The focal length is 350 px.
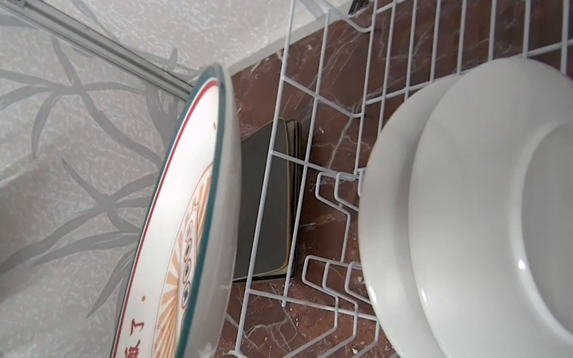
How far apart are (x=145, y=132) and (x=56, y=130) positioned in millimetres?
183

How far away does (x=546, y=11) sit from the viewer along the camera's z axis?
0.356 metres

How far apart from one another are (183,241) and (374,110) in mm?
328

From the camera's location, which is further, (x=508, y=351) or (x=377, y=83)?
(x=377, y=83)

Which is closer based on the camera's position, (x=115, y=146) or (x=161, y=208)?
(x=161, y=208)

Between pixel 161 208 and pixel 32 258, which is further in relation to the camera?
pixel 32 258

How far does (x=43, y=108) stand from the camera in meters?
0.642

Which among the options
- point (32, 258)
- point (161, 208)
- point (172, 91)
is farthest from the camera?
point (172, 91)

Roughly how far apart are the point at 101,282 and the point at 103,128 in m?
0.305

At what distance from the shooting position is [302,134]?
52.7 cm

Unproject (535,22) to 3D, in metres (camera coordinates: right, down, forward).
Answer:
(0.221, -0.129, 0.360)

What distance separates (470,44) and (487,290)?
29.5cm

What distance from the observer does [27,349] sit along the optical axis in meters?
0.576

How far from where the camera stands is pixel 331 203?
42.2cm

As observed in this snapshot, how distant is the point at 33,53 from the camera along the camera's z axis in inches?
25.25

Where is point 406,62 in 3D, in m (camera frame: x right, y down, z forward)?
(0.136, -0.123, 0.442)

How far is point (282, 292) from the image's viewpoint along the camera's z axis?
0.468 metres

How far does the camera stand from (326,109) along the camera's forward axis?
20.07 inches

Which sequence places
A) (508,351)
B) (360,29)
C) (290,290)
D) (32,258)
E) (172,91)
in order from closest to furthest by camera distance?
(508,351) < (290,290) < (360,29) < (32,258) < (172,91)

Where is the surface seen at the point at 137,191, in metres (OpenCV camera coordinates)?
(-0.339, 0.028, 0.759)

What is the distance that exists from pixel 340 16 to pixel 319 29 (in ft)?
0.220

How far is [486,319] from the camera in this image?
0.173 m

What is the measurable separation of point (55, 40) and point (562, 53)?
0.776 m
